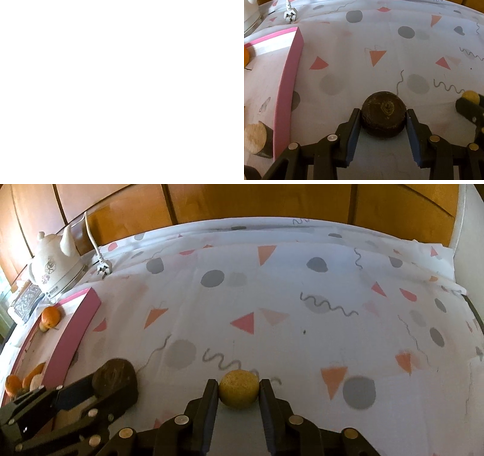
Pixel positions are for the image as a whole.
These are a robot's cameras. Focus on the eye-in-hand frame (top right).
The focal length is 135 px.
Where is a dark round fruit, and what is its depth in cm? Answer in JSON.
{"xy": [383, 114], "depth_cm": 10.7}
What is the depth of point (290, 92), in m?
0.119
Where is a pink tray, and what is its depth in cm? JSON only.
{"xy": [288, 64], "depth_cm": 12.1}
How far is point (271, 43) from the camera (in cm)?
15.7
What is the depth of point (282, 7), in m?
0.270
